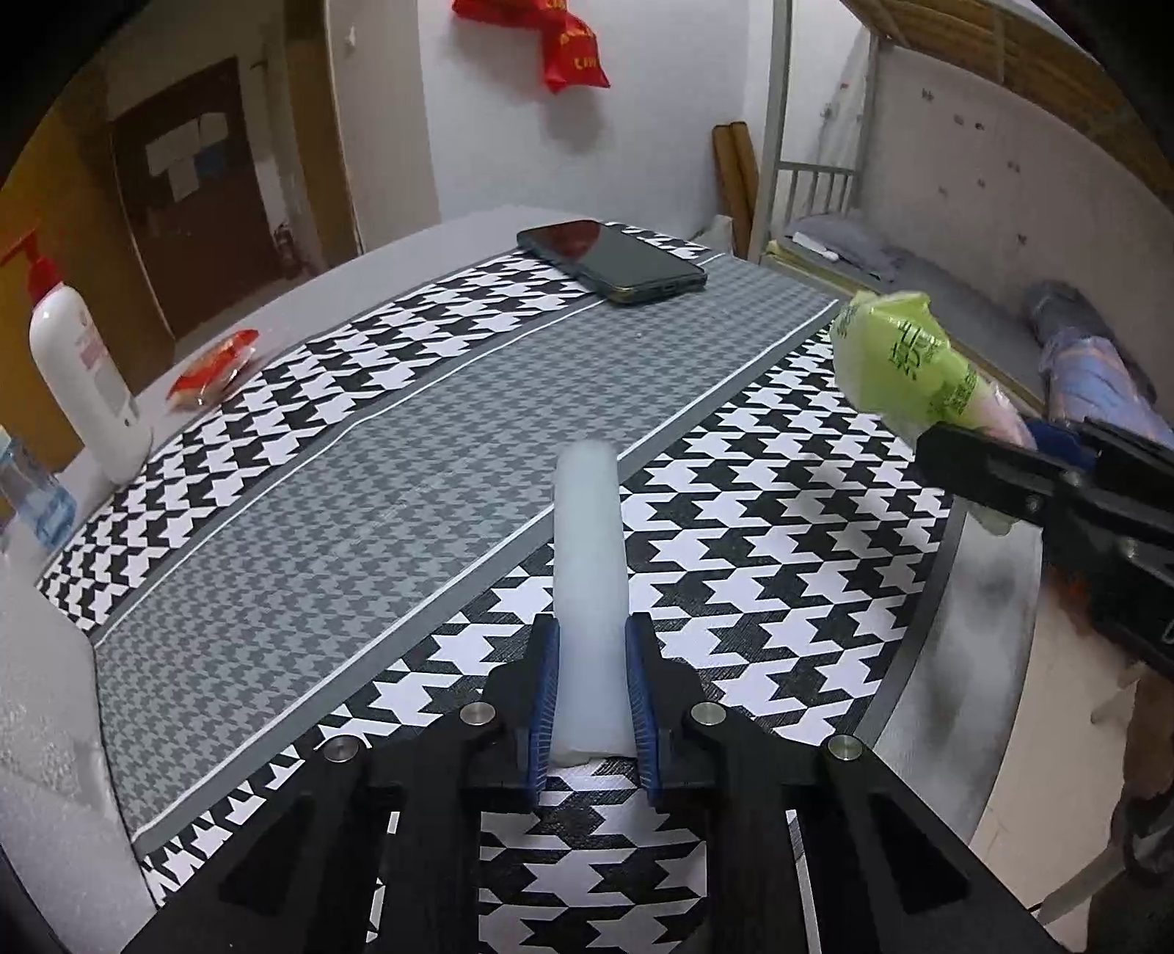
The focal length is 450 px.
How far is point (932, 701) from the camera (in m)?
0.108
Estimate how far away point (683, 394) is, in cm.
20.2
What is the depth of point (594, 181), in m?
1.282
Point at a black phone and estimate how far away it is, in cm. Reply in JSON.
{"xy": [613, 263], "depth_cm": 28.0}
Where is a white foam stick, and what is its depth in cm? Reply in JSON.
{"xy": [593, 713], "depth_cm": 11.0}
